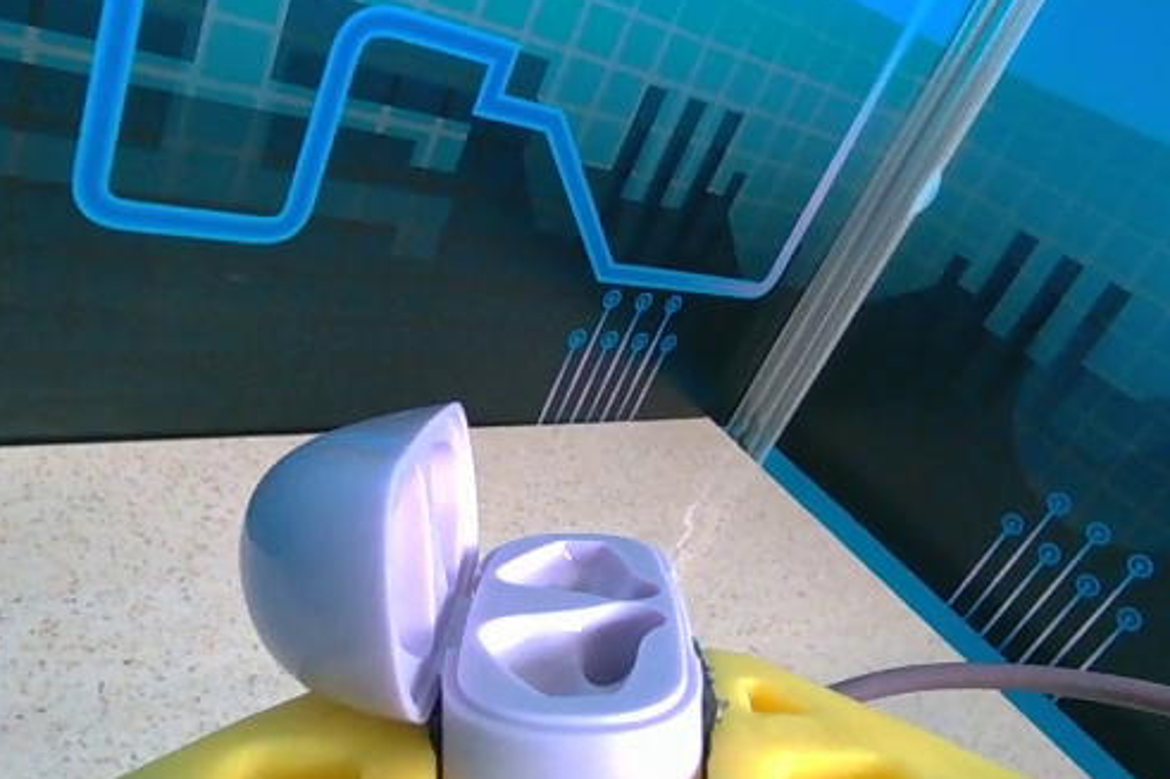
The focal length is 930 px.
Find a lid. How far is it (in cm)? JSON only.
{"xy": [358, 546], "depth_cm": 6.6}
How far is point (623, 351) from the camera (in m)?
0.808
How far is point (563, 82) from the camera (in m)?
0.609
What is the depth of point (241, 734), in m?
0.070
